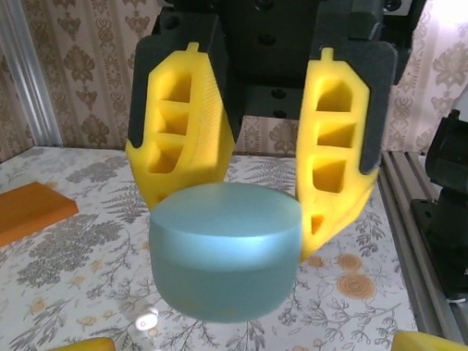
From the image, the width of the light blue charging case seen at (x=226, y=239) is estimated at 3.6 cm.
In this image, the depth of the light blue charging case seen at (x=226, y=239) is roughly 7.6 cm.
